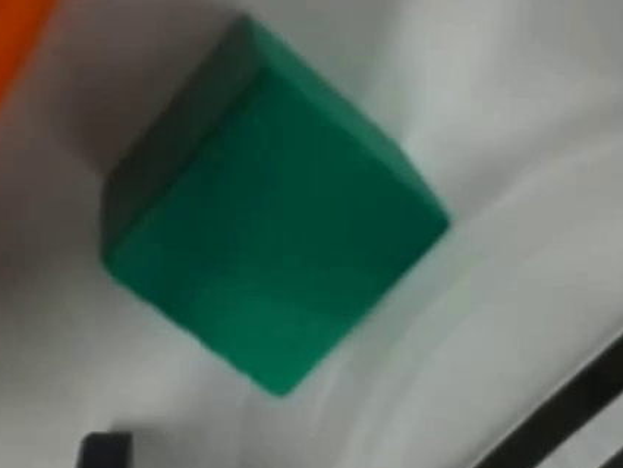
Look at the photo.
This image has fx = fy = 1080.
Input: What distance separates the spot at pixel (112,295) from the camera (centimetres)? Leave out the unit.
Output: 15.3
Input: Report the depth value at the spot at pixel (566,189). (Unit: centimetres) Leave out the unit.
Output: 15.7
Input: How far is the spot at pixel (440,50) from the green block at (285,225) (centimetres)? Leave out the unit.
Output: 4.1
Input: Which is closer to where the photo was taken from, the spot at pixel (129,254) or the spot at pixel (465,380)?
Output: spot at pixel (129,254)
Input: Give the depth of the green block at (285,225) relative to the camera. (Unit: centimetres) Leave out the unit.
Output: 12.0
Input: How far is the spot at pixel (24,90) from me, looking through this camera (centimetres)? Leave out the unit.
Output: 14.1
